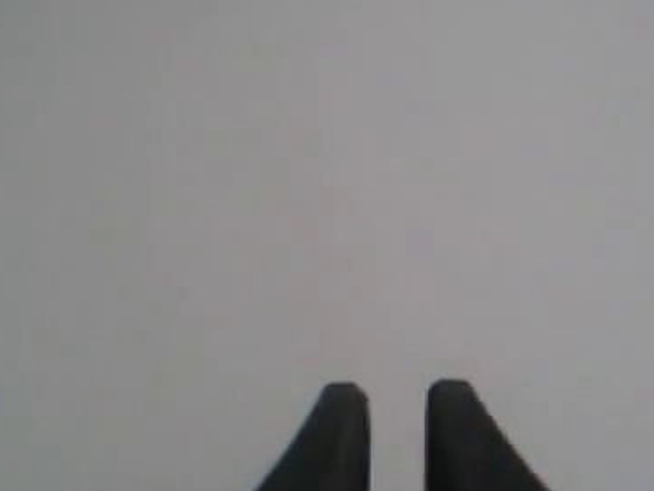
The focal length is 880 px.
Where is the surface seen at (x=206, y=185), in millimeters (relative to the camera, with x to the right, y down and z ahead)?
(-45, -23, 340)

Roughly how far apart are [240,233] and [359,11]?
9.9cm

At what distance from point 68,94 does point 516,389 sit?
8.05 inches

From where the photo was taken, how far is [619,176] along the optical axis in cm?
32.4

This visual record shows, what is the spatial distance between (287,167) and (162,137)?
0.05 meters

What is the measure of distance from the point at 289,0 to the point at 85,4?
8.1 centimetres

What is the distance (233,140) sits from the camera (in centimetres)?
34.2

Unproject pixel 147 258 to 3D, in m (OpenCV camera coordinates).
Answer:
(-0.066, 0.005, 0.338)

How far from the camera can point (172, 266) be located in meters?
0.34

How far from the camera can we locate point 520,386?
1.035ft

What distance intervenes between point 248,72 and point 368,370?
0.12m

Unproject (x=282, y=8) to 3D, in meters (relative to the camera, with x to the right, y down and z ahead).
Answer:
(-0.018, -0.094, 0.349)

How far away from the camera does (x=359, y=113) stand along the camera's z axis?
0.34 m

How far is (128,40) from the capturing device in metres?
0.35

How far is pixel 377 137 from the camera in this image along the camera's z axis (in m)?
0.34

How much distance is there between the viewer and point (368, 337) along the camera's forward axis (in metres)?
0.32

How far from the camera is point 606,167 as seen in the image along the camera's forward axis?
0.33 m

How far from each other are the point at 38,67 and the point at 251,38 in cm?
8.3
